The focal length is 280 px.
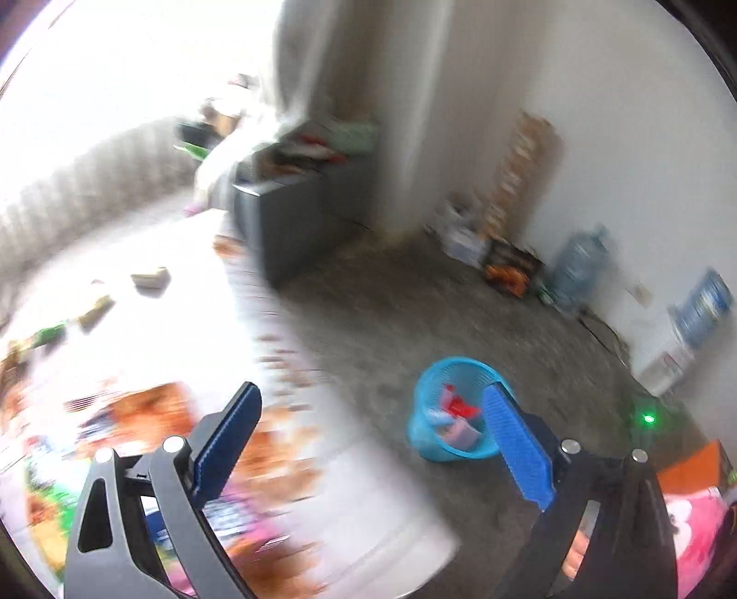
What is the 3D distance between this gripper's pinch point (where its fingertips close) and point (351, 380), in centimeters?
73.6

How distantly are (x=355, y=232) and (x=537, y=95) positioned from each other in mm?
1228

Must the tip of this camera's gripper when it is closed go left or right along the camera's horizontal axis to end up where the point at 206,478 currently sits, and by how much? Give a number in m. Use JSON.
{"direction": "left", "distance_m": 0.045}

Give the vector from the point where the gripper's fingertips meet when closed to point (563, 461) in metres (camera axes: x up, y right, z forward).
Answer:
(-0.009, 0.056, -0.072)

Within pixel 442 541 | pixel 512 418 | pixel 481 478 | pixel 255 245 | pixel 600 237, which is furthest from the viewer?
pixel 600 237

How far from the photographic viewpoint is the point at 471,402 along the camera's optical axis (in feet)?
2.248

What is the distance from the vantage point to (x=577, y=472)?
0.169 ft

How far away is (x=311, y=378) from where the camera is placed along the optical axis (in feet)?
1.045

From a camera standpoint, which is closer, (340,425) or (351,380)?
(340,425)

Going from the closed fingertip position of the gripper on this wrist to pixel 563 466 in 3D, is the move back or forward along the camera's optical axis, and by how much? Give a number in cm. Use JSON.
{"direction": "back", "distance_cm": 7.3}

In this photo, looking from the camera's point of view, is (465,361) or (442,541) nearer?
(442,541)

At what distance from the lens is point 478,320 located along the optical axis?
1102 millimetres

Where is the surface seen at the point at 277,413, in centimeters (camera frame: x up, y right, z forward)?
(-10.7, -9.5, 27.0)

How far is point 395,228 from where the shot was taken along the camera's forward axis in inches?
51.47

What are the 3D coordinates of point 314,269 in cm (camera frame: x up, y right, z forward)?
(16.9, -22.2, 115.5)

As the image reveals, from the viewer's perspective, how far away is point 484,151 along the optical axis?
1311mm

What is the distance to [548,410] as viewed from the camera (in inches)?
33.40

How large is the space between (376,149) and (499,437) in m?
1.244

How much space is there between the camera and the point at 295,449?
9.77 inches

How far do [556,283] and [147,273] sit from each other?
5.161ft

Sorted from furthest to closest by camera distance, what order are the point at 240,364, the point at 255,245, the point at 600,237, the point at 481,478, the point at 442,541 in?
the point at 600,237, the point at 255,245, the point at 481,478, the point at 240,364, the point at 442,541

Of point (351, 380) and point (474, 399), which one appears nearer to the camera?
point (474, 399)

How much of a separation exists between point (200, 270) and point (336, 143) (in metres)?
0.810

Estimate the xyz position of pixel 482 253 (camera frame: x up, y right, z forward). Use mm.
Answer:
(277, 554, 1284)

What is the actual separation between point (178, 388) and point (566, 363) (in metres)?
1.335

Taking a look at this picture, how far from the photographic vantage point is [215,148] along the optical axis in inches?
43.31

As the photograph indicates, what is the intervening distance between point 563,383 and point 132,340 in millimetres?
1329
